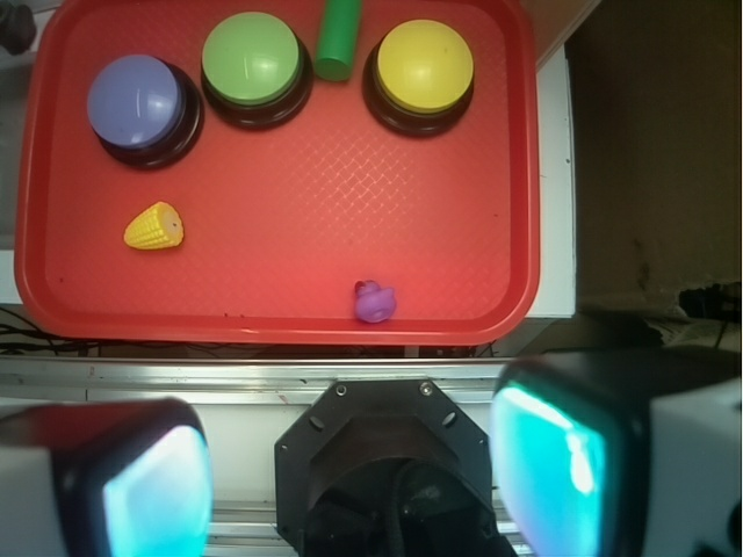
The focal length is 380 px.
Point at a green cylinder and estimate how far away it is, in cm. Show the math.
Location: (340, 42)
Edge pixels: (319, 36), (356, 42)
Size in pixels = √((356 − 319)² + (42 − 36)²) = 37 px
Real size ≈ 2.7 cm
Distance = focal length × real size / size in pixels = 380 × 2.7 / 37 = 27.7 cm
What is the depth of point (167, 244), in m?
0.274
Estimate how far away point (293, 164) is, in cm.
29.4
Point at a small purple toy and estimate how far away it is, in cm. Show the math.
Location: (374, 302)
Edge pixels: (354, 301), (396, 301)
Size in pixels = 396 − 354 = 42 px
Real size ≈ 3.0 cm
Distance = focal length × real size / size in pixels = 380 × 3.0 / 42 = 27.1 cm
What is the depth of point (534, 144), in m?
0.290
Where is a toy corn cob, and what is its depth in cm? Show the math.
Location: (153, 225)
Edge pixels: (128, 226), (182, 226)
Size in pixels = 182 − 128 = 54 px
Real size ≈ 3.7 cm
Distance = focal length × real size / size in pixels = 380 × 3.7 / 54 = 26.0 cm
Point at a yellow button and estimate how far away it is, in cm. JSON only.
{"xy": [424, 67], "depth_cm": 26.1}
